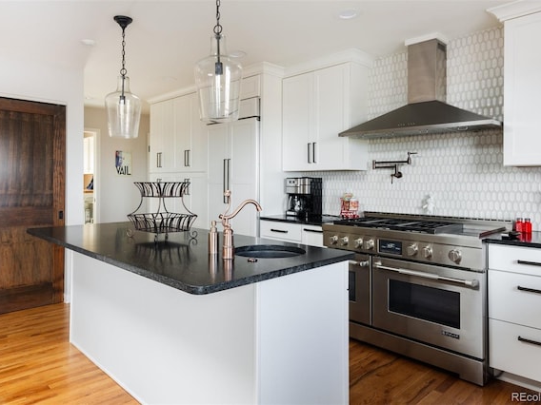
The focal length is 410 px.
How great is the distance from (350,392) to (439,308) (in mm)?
834

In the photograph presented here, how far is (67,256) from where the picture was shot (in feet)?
14.1

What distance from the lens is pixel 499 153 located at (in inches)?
123

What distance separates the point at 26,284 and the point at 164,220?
2.28 metres

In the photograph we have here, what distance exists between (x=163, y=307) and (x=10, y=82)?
314 centimetres

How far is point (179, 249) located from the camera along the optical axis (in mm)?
2097

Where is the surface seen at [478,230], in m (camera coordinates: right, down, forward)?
(1.55, 0.21, 3.10)

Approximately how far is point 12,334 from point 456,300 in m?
3.41

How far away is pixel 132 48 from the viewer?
3.68 metres

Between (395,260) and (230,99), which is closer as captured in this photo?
(230,99)

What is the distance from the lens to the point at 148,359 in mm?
2266

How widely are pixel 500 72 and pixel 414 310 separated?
6.18 feet

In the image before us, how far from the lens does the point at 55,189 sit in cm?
421

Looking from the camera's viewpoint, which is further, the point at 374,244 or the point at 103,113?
the point at 103,113

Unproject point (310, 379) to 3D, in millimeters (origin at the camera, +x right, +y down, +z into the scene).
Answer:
(174, 783, 1826)

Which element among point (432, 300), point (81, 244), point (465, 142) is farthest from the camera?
point (465, 142)

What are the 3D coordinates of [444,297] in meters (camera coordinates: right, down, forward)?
(1.14, 0.62, 2.72)

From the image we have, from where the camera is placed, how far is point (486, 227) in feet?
10.3

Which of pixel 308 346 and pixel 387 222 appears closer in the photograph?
pixel 308 346

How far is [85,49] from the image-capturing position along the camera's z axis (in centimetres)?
374

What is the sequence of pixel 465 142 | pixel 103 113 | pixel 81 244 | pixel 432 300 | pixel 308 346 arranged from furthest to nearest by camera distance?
pixel 103 113
pixel 465 142
pixel 432 300
pixel 81 244
pixel 308 346

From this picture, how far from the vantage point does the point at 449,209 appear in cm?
340

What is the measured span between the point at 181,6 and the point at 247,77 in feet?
5.09
